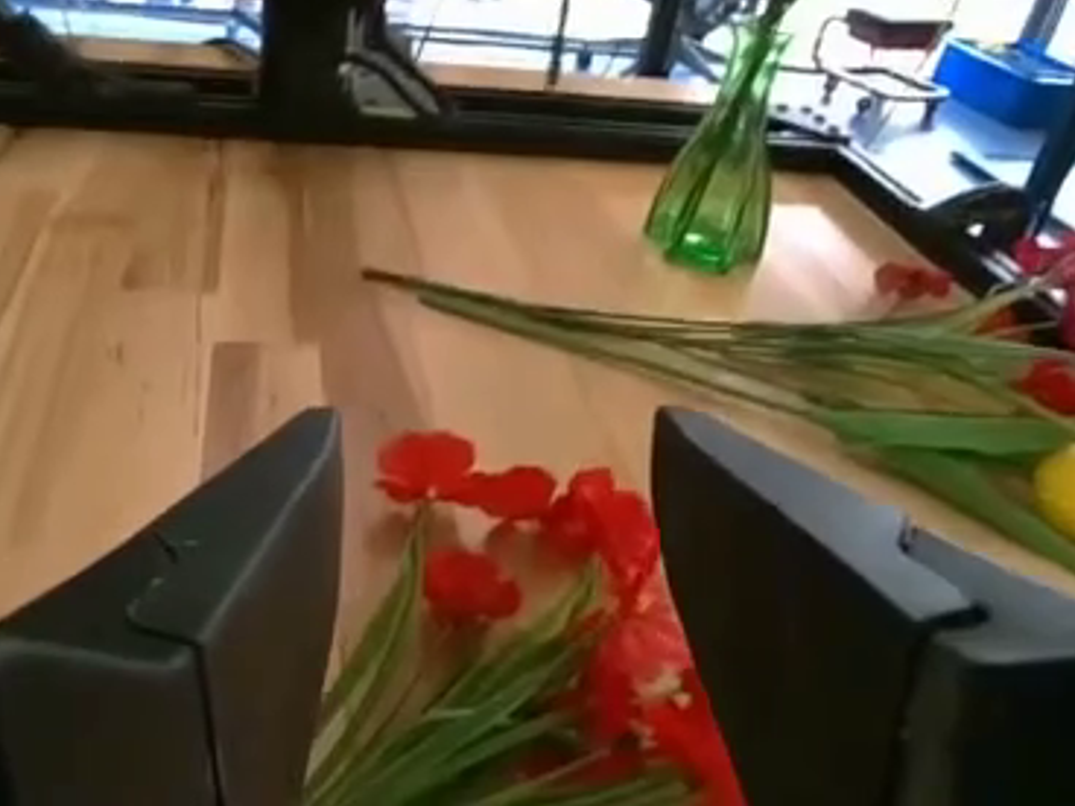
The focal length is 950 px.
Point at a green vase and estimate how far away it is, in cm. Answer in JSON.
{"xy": [705, 226], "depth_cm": 50.4}
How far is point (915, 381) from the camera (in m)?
0.41
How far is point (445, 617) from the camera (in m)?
0.27
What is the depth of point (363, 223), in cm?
50.5
